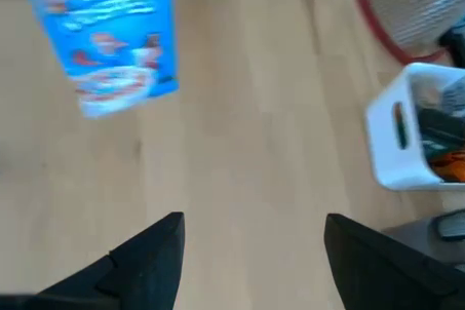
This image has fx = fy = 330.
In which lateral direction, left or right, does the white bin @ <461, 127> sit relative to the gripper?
That's right.
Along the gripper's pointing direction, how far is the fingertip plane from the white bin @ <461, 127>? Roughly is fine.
Something like 26 cm.
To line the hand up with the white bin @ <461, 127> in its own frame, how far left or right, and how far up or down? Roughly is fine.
Shift 25 cm right and 3 cm down.
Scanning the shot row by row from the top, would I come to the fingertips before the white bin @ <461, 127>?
No.
